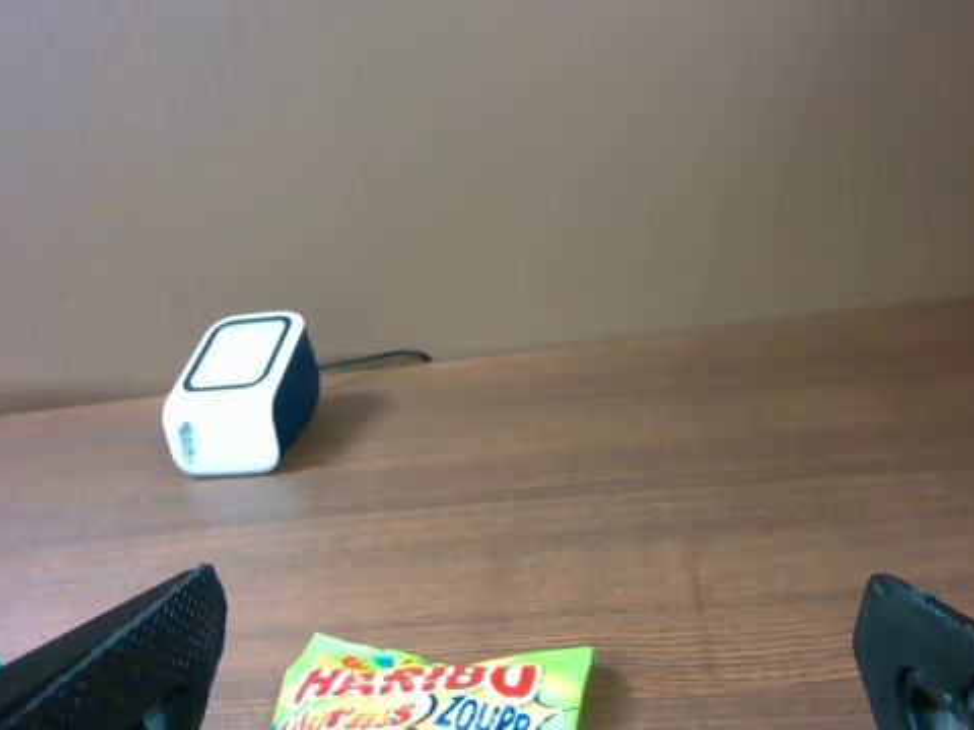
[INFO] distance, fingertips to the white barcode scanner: 44.3 centimeters
